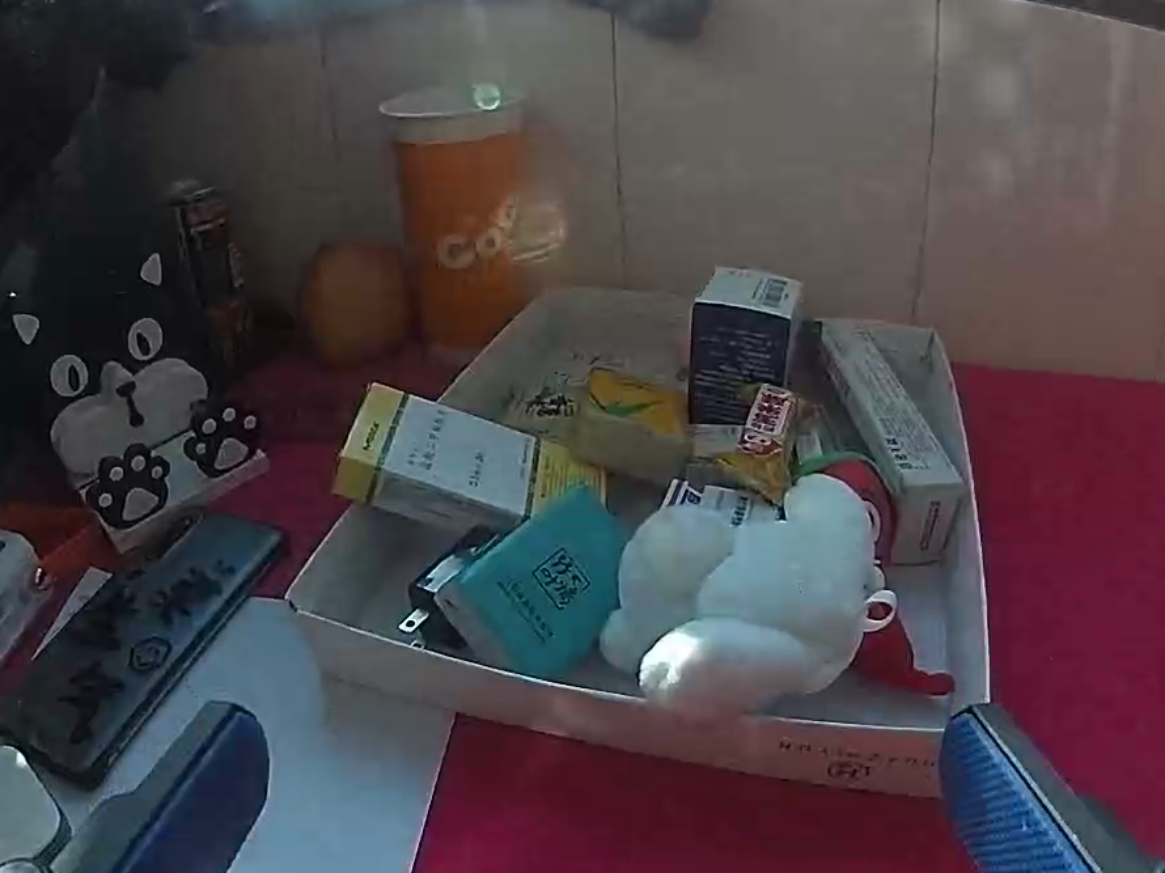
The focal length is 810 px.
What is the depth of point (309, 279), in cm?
48.5
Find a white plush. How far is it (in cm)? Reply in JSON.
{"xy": [761, 622], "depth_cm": 24.7}
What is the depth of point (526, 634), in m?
0.280
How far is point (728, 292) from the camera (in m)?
0.395
